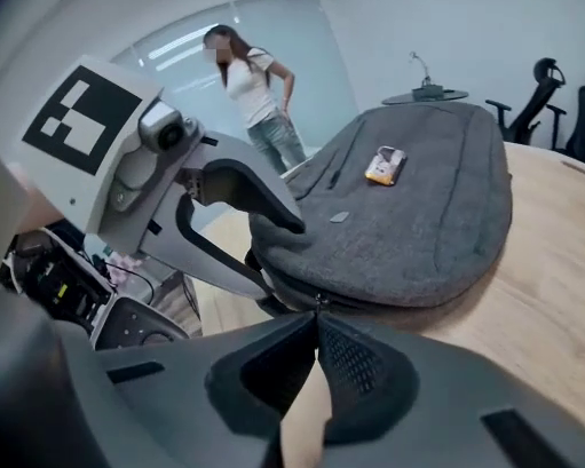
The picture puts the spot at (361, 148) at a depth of 27.4 centimeters.
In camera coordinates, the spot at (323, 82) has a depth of 164.1 centimeters.
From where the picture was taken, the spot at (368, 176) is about 23.1 centimeters away.
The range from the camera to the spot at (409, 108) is 23.0 centimeters.
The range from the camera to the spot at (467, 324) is 8.8 centimeters.
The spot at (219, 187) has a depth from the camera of 13.4 centimeters.
